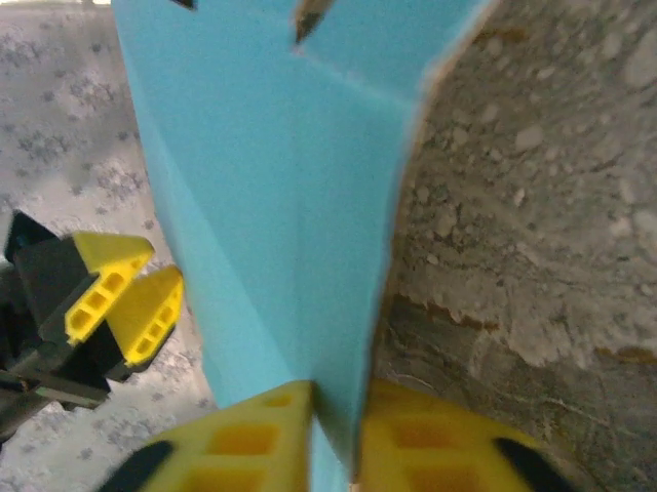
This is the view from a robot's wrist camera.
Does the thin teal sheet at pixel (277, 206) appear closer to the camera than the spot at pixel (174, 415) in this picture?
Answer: Yes.
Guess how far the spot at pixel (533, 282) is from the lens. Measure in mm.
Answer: 63 millimeters.
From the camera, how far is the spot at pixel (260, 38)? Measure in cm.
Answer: 8.9 centimeters.
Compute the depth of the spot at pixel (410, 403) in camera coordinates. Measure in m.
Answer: 0.076 meters.
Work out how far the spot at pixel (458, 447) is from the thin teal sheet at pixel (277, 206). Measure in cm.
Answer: 6.5 centimeters.
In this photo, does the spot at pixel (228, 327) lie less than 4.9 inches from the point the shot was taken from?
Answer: No.
